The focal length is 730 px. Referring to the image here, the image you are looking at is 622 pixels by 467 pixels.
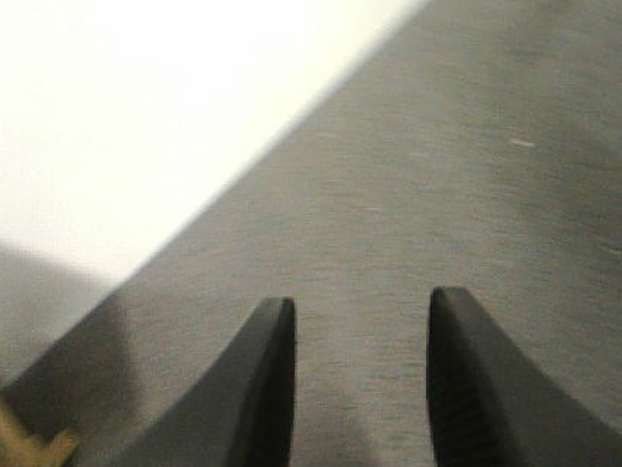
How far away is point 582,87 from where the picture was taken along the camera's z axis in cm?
42.4

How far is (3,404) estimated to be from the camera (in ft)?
2.450

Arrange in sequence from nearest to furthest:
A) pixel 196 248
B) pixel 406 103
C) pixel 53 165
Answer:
pixel 406 103
pixel 53 165
pixel 196 248

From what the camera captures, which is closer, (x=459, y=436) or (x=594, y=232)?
(x=459, y=436)

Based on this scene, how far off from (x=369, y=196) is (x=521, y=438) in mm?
442

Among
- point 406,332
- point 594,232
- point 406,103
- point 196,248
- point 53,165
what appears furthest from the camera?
point 196,248

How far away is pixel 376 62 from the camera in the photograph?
21.54 inches

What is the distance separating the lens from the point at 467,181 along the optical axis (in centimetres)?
46.3

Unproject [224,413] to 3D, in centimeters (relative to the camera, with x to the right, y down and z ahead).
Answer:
(-0.9, 2.0, 8.5)

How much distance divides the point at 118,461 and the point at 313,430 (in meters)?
0.436

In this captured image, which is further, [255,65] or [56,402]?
[56,402]

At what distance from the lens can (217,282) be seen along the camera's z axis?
608 mm

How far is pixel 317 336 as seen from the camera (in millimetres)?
517

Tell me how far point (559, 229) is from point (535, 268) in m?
0.027

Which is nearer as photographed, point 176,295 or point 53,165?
point 53,165

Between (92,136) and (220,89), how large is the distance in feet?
0.328

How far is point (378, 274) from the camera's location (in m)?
0.494

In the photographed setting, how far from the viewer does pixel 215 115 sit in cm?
56.3

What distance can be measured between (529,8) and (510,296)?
0.630 feet

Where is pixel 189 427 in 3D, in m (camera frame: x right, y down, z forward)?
(-0.013, 0.021, 0.082)

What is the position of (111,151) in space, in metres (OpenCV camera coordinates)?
(-0.152, -0.063, 0.565)

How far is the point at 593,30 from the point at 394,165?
15.9cm

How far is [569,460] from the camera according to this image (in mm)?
73
